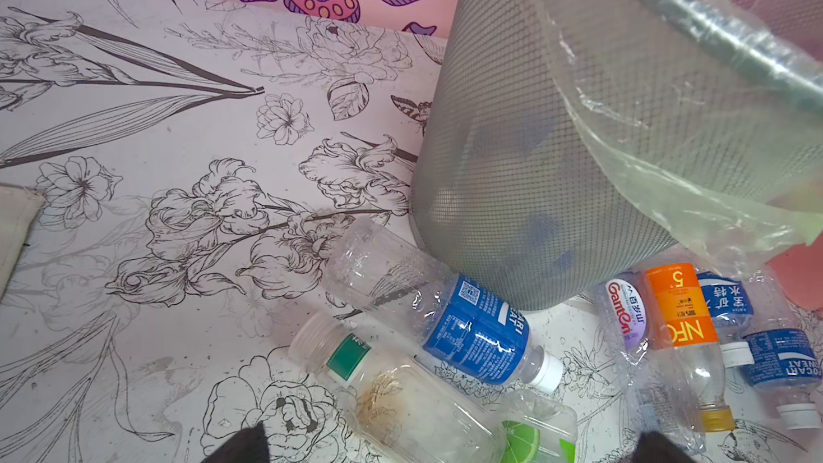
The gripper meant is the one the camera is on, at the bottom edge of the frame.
Input: For alignment with the blue-labelled bottle at (472, 334), would you move the gripper left or right? Format: JSON
Output: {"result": "right"}
Input: Is the blue-labelled bottle at (472, 334) beyond where the jaws end up after a 7 cm advance along their pointing direction? Format: JSON
Output: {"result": true}
